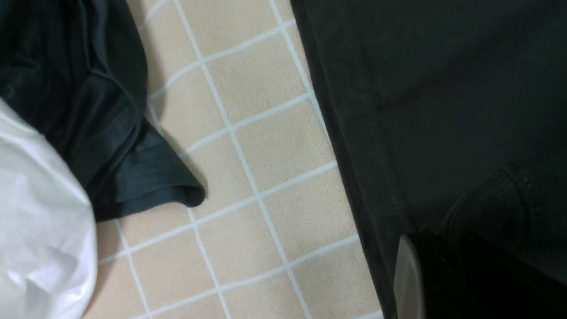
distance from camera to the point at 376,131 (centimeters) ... 19.6
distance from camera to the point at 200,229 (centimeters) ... 22.4
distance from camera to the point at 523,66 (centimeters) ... 17.8
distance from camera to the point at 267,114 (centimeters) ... 21.3
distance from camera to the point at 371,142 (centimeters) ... 19.7
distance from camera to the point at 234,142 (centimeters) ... 21.6
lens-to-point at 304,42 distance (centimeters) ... 20.6
